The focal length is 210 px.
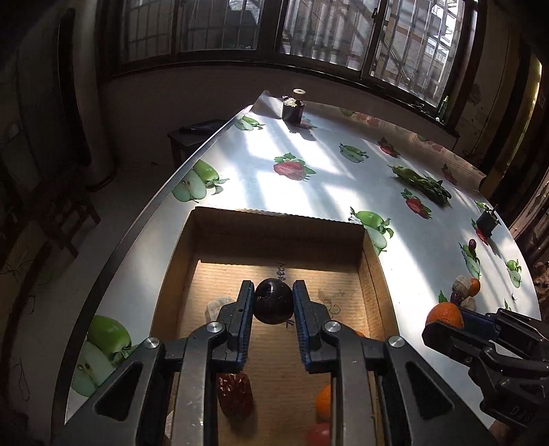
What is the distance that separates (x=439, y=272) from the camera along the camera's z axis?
252mm

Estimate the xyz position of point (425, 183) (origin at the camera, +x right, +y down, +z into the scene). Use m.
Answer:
(0.359, -0.114, 0.395)

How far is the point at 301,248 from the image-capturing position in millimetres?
243

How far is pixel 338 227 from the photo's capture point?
23.6 cm

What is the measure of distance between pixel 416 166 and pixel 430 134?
34.92 inches

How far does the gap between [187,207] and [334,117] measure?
1.724ft

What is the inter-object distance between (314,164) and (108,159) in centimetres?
179.7

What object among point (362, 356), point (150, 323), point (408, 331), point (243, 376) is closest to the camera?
point (362, 356)

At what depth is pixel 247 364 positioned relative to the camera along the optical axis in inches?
6.06

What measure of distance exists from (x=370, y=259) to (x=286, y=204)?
14.0 centimetres

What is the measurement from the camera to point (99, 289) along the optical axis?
156mm

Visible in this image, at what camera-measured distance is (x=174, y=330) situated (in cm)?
16.1

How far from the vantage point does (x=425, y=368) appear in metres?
0.047

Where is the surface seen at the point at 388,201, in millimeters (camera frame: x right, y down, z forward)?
(212, -55, 347)

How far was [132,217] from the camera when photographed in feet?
3.848

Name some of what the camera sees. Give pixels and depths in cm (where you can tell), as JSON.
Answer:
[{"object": "box", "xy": [275, 220], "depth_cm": 22.9}, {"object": "orange", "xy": [324, 402], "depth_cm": 11.9}, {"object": "red fruit", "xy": [319, 434]}]

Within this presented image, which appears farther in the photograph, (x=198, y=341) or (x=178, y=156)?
(x=178, y=156)

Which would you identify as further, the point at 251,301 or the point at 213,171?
the point at 213,171
